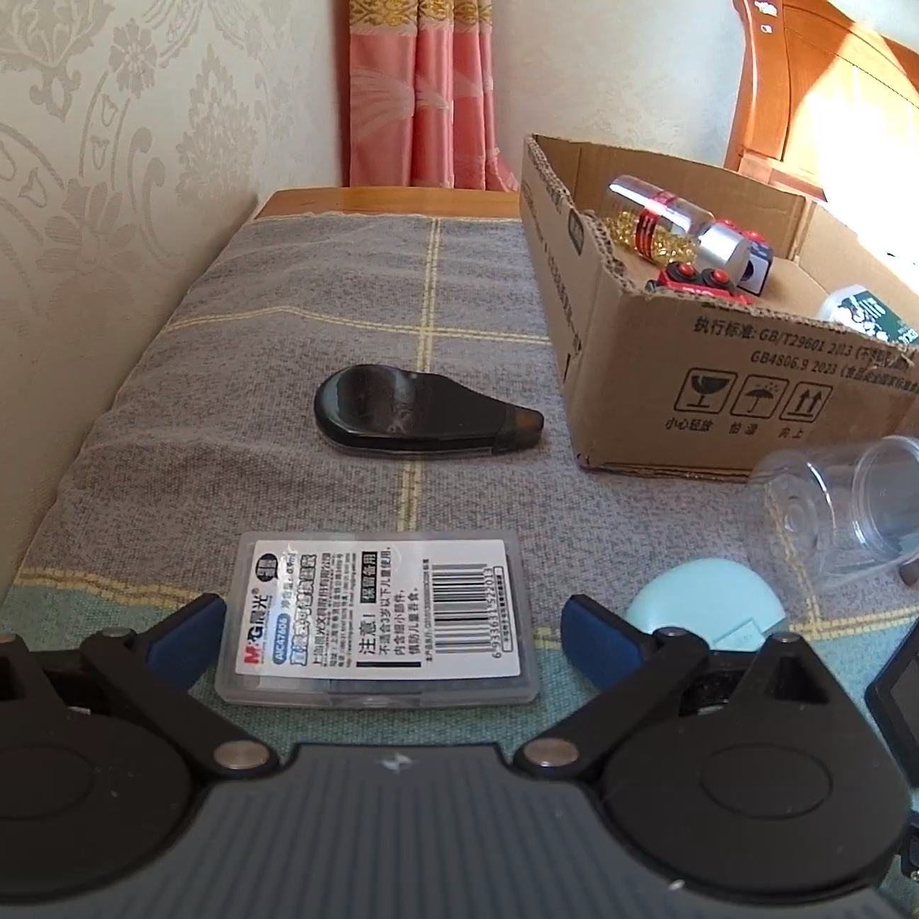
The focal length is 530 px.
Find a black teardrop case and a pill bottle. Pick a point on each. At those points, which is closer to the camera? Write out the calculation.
Black teardrop case: at (417, 418), depth ≈ 19.8 cm
Pill bottle: at (671, 223), depth ≈ 25.3 cm
Comparison: 19.8 < 25.3
Closer: black teardrop case
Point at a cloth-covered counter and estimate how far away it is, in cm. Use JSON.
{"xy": [290, 368], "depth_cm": 22.4}
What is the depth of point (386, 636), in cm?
15.2
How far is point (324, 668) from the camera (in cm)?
14.5
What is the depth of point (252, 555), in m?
0.169
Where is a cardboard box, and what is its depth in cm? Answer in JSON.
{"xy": [714, 368], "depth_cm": 14.8}
